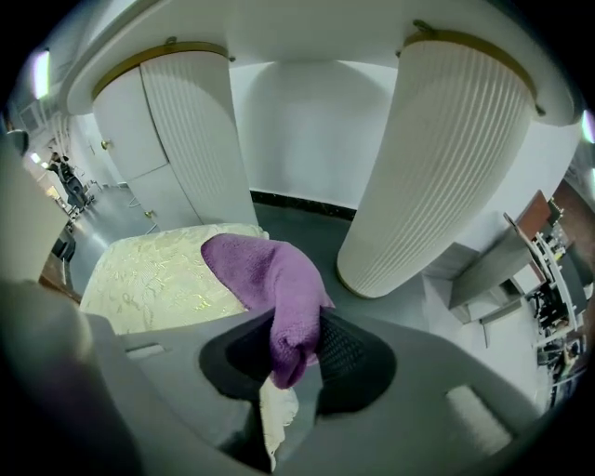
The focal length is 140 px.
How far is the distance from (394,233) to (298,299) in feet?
0.932

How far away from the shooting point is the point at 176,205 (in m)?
0.299

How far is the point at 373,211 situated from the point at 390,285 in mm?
268

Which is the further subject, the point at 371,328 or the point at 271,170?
the point at 271,170

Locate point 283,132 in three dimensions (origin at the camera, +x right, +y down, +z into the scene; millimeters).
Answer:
(-61, -462, 531)

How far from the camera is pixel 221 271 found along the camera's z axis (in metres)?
0.129

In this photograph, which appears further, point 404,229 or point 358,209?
point 358,209

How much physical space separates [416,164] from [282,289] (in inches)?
10.93

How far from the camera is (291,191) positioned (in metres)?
0.764

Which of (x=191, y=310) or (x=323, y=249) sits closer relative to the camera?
(x=191, y=310)

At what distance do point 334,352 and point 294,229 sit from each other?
2.224 feet

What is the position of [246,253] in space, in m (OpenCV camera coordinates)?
(-0.047, 0.015, 0.126)

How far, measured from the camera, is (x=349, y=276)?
0.493 metres

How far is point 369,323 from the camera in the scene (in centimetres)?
7.0

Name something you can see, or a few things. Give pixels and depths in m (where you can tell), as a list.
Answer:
- cloth [264,270]: 0.122 m
- seat [159,275]
- ribbed column [447,158]

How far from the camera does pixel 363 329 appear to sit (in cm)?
6.4

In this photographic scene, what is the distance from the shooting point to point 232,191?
0.410m

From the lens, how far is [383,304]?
0.489 metres
